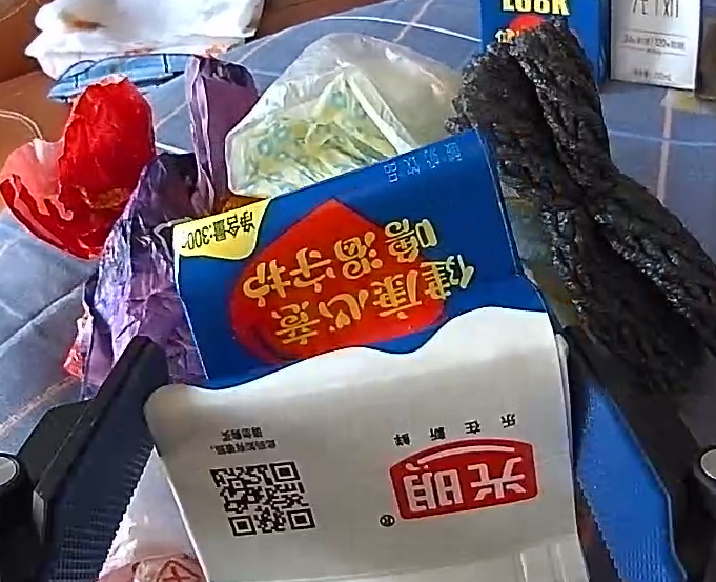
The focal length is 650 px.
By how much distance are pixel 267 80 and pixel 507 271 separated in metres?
0.298

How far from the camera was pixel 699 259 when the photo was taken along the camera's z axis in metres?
0.170

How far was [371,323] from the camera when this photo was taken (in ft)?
0.428

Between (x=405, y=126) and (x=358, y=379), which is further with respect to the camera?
(x=405, y=126)

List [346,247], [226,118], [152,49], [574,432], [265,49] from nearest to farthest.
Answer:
[574,432] < [346,247] < [226,118] < [265,49] < [152,49]

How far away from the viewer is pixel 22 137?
89.7 cm

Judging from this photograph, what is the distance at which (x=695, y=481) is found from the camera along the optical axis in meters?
0.072

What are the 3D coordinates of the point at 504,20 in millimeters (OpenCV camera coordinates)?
(84, -150, 338)

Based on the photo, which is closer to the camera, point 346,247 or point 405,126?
point 346,247

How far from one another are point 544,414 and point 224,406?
52 mm

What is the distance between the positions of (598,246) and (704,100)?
214 millimetres

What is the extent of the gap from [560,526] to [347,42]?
141 mm

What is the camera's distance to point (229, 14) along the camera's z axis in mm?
1012

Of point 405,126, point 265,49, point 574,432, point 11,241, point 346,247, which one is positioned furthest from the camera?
point 265,49

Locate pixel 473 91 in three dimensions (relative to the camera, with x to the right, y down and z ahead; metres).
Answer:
(0.030, -0.051, 0.162)

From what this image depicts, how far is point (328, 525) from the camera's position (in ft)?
0.359

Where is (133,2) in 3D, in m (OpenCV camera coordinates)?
(-0.429, -0.531, 1.086)

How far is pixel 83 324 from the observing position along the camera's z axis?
0.236 metres

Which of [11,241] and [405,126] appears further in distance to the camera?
[11,241]

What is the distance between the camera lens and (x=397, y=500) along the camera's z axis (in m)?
0.107

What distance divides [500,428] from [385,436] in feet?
0.061

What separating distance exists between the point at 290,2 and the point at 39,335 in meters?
1.065

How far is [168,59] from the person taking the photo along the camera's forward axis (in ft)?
2.961
